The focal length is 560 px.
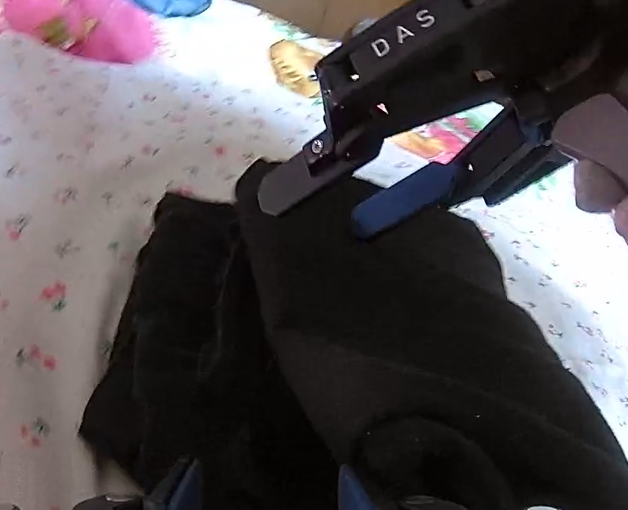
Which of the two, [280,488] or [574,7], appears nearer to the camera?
[574,7]

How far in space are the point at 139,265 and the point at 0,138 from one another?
0.430ft

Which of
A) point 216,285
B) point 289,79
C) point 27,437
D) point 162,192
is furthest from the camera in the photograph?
point 289,79

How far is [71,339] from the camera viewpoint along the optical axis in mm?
233

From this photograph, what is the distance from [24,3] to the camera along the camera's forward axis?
57.8 centimetres

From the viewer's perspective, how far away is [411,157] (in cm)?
65.7

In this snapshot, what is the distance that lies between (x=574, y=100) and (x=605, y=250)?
645 millimetres

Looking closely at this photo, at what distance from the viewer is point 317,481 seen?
20.3cm

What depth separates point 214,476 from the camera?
193 mm

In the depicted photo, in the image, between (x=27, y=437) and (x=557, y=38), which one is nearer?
(x=557, y=38)

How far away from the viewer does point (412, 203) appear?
0.225 m

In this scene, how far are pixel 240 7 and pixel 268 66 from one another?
44.8 cm

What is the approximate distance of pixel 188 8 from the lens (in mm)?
904

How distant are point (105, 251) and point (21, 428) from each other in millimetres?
115

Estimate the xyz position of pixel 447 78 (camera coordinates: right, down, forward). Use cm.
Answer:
(4.1, -5.4, 16.3)

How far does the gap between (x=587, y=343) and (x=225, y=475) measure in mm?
324

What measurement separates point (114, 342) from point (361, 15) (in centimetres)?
224.7

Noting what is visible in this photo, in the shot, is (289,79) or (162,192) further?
(289,79)

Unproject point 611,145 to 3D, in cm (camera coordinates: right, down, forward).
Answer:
(9.5, -3.8, 16.0)

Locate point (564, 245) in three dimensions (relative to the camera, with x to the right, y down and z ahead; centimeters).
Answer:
(30.2, -1.9, 63.4)

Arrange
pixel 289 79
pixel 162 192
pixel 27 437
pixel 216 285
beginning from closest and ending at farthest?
pixel 27 437 → pixel 216 285 → pixel 162 192 → pixel 289 79

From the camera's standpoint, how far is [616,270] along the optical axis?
26.22 inches

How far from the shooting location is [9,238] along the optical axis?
0.250m
